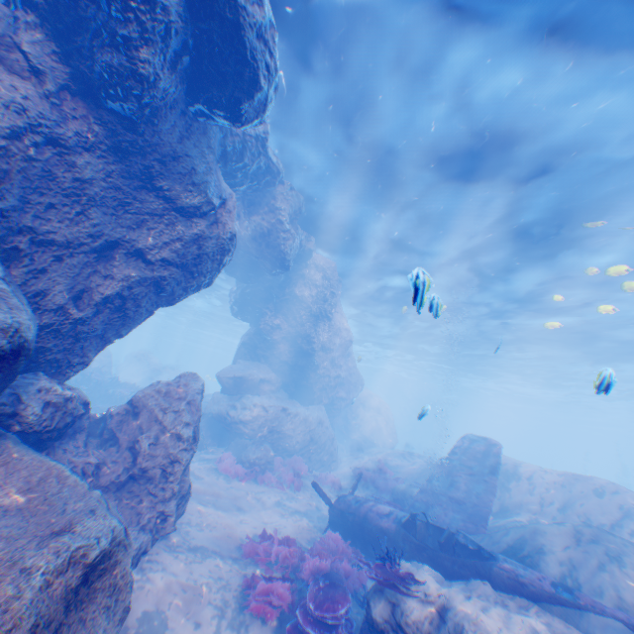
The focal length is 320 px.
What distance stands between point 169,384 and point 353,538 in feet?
25.0

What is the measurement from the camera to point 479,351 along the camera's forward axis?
3225 cm

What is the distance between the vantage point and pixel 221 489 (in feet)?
40.4

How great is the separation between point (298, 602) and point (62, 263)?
28.0 feet

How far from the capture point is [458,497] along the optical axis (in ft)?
36.7

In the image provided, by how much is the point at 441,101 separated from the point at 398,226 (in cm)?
651

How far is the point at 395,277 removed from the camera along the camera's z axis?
68.8 feet

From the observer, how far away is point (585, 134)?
9.38m

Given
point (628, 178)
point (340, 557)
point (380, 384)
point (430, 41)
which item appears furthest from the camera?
point (380, 384)

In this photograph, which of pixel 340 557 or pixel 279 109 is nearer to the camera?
pixel 340 557

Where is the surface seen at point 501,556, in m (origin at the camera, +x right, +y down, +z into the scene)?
(4.33, 5.61, 7.43)

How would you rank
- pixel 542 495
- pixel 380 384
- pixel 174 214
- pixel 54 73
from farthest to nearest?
pixel 380 384
pixel 542 495
pixel 174 214
pixel 54 73

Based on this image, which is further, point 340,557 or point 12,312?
point 340,557

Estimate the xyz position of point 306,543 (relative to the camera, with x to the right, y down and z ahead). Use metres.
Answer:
(-0.34, 7.41, 10.38)

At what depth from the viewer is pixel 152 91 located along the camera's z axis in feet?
18.6

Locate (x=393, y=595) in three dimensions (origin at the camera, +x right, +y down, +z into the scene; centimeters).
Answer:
(146, 530, 602)

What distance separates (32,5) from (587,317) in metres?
26.9

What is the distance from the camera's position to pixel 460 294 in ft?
69.6

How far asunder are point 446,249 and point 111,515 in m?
16.7

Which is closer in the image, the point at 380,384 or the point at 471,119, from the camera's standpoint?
the point at 471,119

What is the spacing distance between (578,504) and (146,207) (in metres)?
16.2

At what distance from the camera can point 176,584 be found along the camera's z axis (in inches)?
260

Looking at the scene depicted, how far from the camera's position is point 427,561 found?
8281 mm
